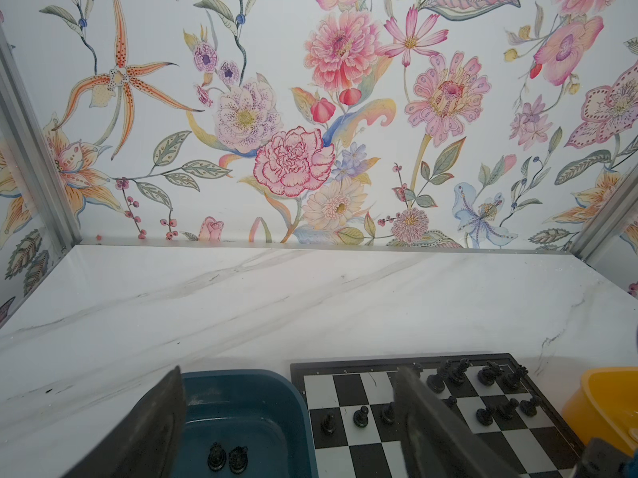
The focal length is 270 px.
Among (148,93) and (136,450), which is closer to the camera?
(136,450)

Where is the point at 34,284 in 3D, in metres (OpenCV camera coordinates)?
(-0.513, 0.077, 0.431)

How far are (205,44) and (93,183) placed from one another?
316mm

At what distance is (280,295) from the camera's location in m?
0.46

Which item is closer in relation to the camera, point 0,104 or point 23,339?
point 23,339

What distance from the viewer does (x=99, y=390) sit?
0.952ft

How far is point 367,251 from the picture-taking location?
1.964 feet

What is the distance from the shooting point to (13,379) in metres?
0.28

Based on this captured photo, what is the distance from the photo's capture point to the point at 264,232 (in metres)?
0.59

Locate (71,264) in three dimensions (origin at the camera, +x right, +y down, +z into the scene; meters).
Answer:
(-0.432, 0.041, 0.423)

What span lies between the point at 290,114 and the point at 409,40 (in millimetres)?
222

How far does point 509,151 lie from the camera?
606 millimetres

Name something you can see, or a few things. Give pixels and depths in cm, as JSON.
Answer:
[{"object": "teal bin", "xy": [243, 397], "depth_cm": 28.9}]

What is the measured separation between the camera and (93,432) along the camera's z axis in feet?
0.85

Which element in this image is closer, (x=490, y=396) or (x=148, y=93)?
(x=490, y=396)

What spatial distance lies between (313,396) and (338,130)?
412 mm

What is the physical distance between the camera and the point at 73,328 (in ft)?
1.11

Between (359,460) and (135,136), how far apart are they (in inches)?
21.34
